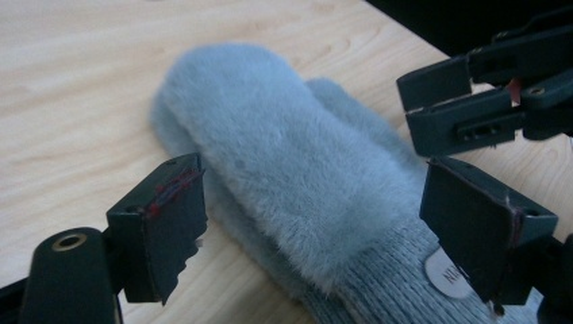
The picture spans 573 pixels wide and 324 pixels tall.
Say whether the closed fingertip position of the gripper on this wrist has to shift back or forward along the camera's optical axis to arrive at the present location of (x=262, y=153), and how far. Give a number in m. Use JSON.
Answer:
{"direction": "forward", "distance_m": 0.022}

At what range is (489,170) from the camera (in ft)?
0.81

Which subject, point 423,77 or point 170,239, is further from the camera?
point 423,77

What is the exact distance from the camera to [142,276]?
66 millimetres

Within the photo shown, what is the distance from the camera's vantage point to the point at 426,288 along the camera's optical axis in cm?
10.2

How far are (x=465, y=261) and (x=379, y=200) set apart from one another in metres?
0.05

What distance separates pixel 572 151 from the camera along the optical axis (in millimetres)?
291

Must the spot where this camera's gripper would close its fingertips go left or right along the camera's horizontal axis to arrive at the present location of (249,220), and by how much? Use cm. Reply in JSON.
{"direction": "left", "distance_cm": 2.9}

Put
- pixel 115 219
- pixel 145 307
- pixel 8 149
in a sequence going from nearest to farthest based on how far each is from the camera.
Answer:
pixel 115 219, pixel 145 307, pixel 8 149

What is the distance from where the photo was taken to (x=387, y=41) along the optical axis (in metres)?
0.35

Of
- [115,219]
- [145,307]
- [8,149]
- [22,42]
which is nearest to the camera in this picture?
[115,219]

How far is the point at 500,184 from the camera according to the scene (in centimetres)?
7.5

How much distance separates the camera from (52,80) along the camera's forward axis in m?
0.20

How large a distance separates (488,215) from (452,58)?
0.450 ft

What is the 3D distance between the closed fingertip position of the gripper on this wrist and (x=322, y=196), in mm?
14

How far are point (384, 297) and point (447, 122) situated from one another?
0.08 metres

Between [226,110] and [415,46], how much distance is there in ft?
0.99

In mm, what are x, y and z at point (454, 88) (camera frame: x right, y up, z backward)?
(102, 45, -176)

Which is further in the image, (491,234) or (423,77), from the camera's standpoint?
(423,77)

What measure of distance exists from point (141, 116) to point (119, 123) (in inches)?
0.56

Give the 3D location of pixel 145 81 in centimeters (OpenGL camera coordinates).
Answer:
(-10.7, 6.1, -22.1)

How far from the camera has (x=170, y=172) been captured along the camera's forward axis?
0.271ft

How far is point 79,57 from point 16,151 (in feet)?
0.30

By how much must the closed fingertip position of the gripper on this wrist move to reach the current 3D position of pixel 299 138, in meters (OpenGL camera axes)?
(-0.004, 0.019, -0.025)

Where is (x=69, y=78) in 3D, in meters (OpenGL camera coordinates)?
(-0.154, 0.059, -0.206)

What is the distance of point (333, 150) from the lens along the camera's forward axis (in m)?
0.13

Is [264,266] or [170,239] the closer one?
[170,239]
